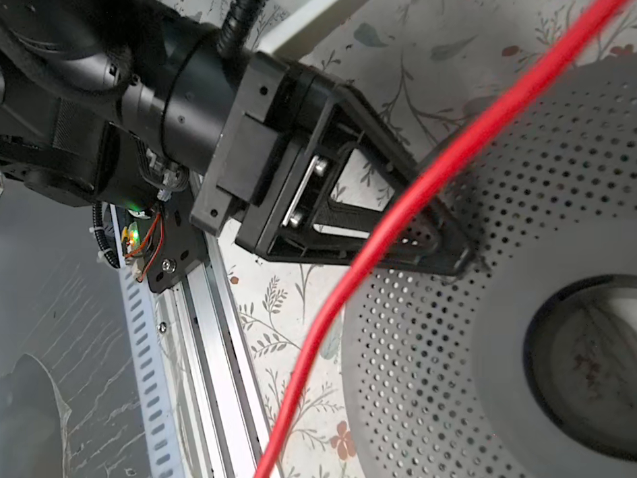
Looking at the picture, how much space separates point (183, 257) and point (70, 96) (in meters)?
0.217

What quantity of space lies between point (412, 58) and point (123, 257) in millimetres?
319

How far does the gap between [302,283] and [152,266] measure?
6.32 inches

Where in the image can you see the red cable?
[420, 196]

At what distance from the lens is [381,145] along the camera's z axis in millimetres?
169

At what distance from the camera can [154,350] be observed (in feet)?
1.251

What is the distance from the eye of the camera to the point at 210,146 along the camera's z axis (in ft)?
0.599

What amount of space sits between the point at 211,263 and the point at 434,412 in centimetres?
23.0

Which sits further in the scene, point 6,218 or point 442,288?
point 6,218

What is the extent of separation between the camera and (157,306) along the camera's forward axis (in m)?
0.390

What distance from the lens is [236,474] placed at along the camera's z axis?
311 millimetres

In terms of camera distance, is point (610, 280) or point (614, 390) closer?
point (610, 280)

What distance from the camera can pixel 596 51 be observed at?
0.246 metres

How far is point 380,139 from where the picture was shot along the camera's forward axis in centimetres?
16.8

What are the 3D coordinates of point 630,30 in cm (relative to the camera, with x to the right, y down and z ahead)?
(14.3, -9.1, 24.0)

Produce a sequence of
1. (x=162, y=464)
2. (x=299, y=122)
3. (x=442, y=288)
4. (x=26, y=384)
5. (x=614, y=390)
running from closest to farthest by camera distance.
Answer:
(x=299, y=122) < (x=442, y=288) < (x=614, y=390) < (x=162, y=464) < (x=26, y=384)

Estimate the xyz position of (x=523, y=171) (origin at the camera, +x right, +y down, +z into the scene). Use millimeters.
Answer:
(75, -24, 186)

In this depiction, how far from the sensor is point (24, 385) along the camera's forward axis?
0.495m
